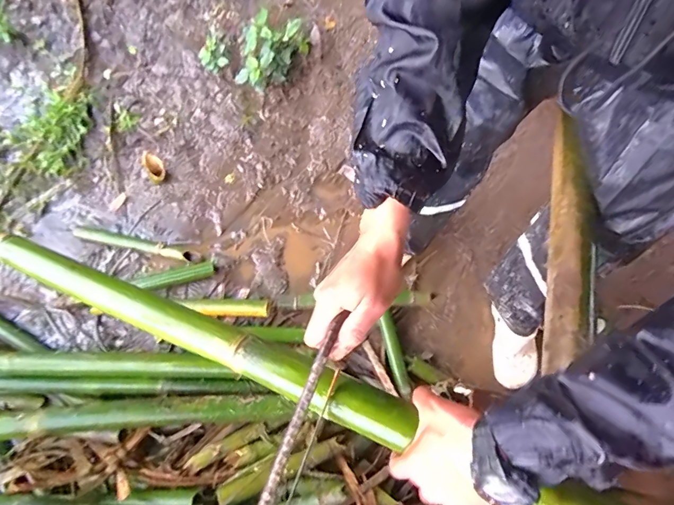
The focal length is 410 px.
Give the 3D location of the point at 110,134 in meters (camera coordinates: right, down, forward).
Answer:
(-0.699, -0.364, 1.251)

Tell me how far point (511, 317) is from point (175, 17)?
140.2cm

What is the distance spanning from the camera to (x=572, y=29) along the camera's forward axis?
0.906ft

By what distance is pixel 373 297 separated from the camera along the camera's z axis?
38.1 cm

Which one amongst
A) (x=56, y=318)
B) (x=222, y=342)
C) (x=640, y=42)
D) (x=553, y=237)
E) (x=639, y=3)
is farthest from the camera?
(x=56, y=318)

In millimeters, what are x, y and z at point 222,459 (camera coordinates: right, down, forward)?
(-249, 451, 884)

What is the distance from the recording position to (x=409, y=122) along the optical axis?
376 mm

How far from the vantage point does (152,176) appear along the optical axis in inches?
46.72

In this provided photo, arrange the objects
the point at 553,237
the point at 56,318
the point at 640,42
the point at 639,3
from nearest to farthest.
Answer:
the point at 639,3
the point at 640,42
the point at 553,237
the point at 56,318

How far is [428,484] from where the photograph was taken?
418 mm

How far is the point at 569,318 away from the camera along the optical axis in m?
0.516

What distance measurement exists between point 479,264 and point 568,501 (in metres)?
0.839

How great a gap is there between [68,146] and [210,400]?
89.9 cm

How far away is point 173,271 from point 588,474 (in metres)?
1.042

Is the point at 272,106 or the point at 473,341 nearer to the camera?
the point at 473,341

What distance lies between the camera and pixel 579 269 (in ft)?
1.762

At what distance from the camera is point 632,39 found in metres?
0.242

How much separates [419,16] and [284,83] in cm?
104.6

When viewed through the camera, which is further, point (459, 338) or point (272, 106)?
point (272, 106)

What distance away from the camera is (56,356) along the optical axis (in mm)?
932

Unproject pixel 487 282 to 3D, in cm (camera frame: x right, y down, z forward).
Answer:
(39.6, 7.9, 106.7)

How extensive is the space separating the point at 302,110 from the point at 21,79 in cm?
89.6

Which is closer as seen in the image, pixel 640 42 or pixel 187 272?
pixel 640 42
